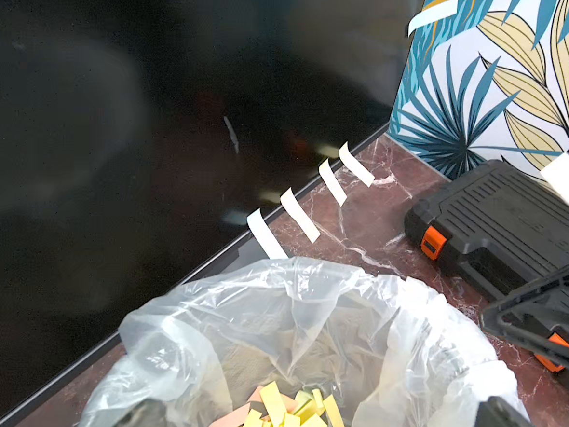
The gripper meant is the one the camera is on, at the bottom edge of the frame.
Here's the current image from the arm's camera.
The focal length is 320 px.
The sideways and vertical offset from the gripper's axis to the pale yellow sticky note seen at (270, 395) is 0.054 metres left and 0.229 metres down.
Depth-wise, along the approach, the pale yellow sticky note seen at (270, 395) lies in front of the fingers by 0.178 metres.
